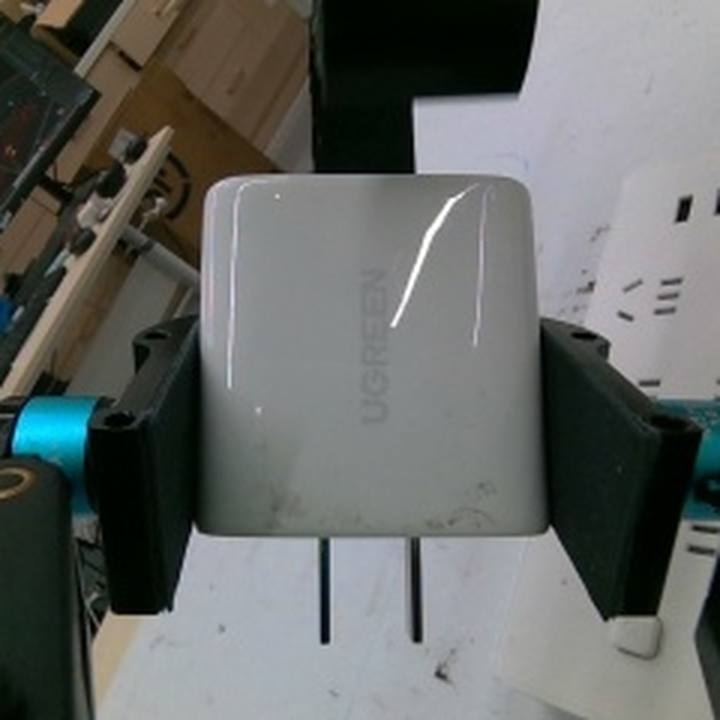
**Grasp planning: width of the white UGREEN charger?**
4.3 cm

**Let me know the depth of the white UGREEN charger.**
8.1 cm

